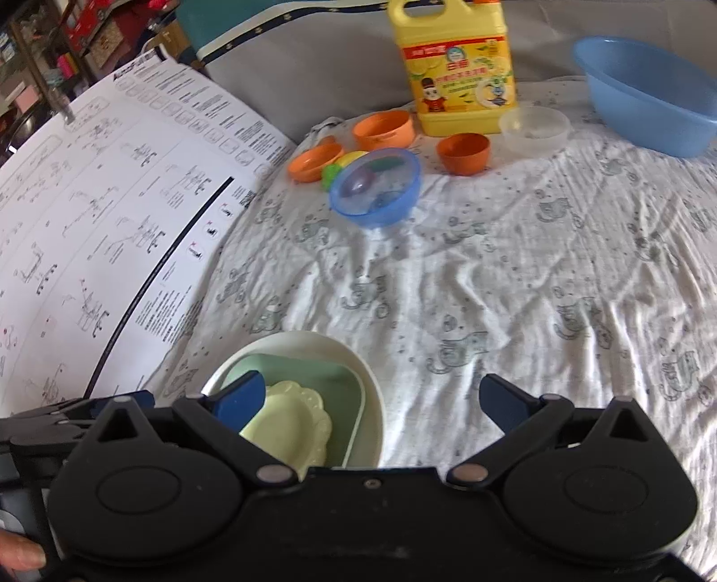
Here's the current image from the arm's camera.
closer one (the point at column 460, row 308, the point at column 534, row 181) = point at column 460, row 308
the point at column 637, row 324 camera range (centimeters) = 19.9
the point at column 637, row 324 distance from the point at column 534, row 181 (centimeters) = 20.3
the point at column 189, row 325 to the point at column 460, row 308 straight line (centimeters) = 36.3
viewer distance to the point at column 430, row 247 (centimeters) = 31.9
closest between the point at column 138, row 129 and the point at column 353, row 171 = point at column 353, row 171
depth of the point at column 189, row 325 (centimeters) = 41.6
